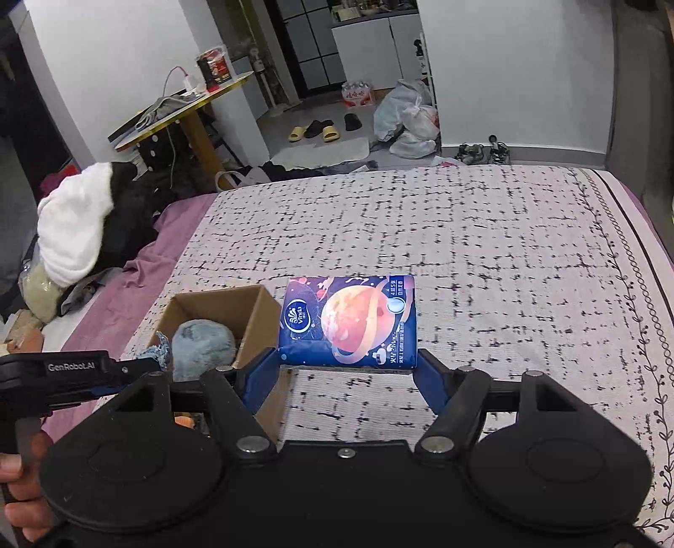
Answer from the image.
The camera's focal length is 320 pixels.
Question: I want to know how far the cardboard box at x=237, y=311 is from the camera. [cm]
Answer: The depth is 35.2 centimeters.

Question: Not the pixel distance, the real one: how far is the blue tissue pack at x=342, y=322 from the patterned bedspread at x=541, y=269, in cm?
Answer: 34.3 centimeters or so.

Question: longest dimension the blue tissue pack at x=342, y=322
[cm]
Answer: It's about 6.1 centimeters long.

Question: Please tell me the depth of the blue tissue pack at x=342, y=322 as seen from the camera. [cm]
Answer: It's about 13.6 centimeters away.

